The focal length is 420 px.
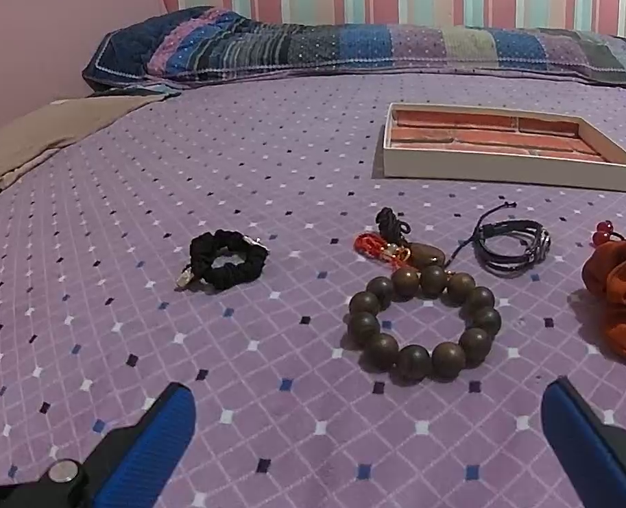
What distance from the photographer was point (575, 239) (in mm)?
319

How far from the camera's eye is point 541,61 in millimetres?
1084

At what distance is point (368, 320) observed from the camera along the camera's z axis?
0.801 ft

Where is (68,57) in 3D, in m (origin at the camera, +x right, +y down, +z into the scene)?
(-0.907, -0.702, 1.225)

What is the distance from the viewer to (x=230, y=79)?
1274 mm

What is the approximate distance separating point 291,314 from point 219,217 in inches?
6.89

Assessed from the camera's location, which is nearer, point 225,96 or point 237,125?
point 237,125

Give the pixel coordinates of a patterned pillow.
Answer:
(385, 46)

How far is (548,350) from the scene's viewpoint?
0.220m

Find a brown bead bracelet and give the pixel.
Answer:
(422, 324)

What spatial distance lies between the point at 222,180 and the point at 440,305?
1.105 ft

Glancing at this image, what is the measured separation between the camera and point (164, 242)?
1.245 feet

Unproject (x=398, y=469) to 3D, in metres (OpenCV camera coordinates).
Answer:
(0.038, 0.103, 0.181)

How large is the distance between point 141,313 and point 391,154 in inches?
12.29

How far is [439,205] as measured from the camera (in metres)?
0.402

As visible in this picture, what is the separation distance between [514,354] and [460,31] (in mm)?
1266

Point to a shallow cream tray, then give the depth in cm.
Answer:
(508, 167), 43.3 cm

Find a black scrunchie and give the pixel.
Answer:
(229, 259)

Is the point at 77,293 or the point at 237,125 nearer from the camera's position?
the point at 77,293

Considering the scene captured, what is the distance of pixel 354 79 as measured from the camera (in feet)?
3.654

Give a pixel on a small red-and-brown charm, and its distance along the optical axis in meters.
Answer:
(399,248), 0.329 meters

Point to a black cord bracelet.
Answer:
(508, 242)
